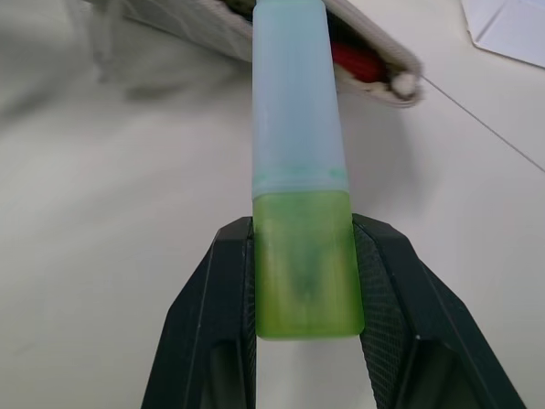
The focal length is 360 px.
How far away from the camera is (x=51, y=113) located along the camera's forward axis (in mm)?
183

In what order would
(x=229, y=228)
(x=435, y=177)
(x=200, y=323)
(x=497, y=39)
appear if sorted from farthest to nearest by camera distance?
(x=497, y=39) → (x=435, y=177) → (x=229, y=228) → (x=200, y=323)

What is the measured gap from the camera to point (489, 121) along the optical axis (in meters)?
0.261

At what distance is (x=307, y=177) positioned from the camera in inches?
3.53

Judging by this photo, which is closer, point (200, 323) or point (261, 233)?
point (200, 323)

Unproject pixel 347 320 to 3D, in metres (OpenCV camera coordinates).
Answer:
(0.016, 0.025, 0.077)

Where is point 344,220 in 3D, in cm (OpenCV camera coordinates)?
(1.7, 0.4, 8.6)

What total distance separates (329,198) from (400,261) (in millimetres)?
25

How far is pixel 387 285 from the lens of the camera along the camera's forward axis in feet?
0.215

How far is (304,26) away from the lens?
0.111 meters

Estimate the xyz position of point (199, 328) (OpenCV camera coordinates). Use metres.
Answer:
(-0.012, 0.021, 0.060)

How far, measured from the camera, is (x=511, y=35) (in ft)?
1.013

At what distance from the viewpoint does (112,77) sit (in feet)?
0.664

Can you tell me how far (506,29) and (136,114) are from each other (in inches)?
12.26

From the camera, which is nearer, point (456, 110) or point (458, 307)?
point (458, 307)

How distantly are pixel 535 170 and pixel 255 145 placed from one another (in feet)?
0.751

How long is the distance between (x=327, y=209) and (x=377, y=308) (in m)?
0.026

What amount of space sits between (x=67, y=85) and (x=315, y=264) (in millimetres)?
185

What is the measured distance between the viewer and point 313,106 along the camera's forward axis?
9.9cm

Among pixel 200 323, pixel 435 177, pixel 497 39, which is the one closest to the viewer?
pixel 200 323

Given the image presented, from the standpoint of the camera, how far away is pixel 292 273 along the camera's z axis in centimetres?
8.1

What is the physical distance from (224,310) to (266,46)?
0.082 metres

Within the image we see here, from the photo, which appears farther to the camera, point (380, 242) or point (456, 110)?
point (456, 110)
